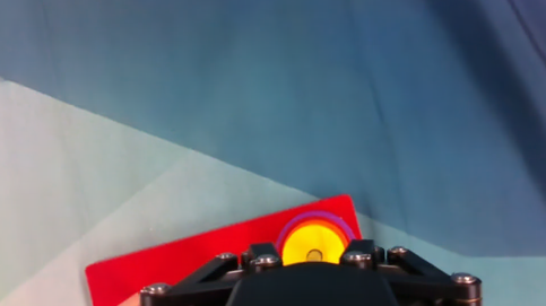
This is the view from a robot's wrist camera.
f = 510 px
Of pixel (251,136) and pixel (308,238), pixel (251,136) is lower.
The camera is 346 millimetres above the work surface.
